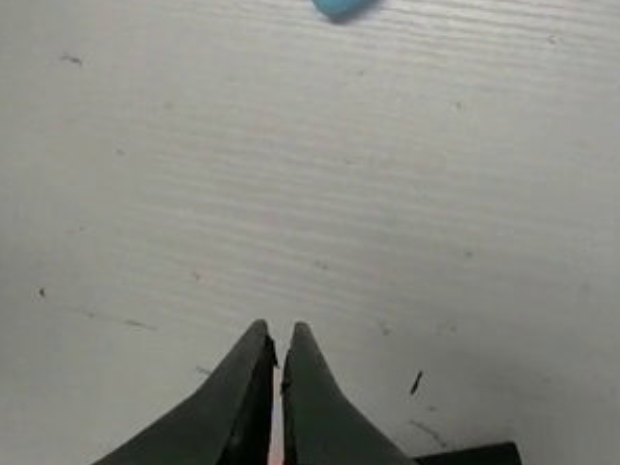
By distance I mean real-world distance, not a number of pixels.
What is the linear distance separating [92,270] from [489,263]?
0.471ft

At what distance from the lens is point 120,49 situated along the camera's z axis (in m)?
0.288

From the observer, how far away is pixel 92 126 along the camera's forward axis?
29.4 centimetres

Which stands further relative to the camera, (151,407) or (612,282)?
(151,407)

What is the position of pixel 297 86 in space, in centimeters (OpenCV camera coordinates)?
(-0.4, -4.9, 27.9)

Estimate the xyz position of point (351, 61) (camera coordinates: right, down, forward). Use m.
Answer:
(0.014, -0.057, 0.274)

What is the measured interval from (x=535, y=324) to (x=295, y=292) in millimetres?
83

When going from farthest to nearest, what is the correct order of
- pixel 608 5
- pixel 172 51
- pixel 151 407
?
pixel 151 407 → pixel 172 51 → pixel 608 5

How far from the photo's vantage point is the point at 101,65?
290 millimetres

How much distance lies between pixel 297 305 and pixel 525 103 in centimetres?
10.4

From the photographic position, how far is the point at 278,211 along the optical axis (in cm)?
28.7

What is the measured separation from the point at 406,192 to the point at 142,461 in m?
0.203

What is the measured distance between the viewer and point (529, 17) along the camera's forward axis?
0.262 metres

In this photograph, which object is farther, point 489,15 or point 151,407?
point 151,407

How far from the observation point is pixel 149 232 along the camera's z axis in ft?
0.973

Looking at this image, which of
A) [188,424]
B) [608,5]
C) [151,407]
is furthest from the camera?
[151,407]

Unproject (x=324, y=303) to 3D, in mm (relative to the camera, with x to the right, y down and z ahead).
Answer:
(5, 25, 289)

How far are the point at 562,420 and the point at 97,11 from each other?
21.5 cm

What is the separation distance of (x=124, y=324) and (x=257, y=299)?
5.3 centimetres

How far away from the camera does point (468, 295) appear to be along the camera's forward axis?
0.916 ft

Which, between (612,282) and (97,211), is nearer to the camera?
(612,282)

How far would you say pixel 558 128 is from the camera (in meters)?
0.265

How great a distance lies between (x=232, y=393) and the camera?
0.358 ft
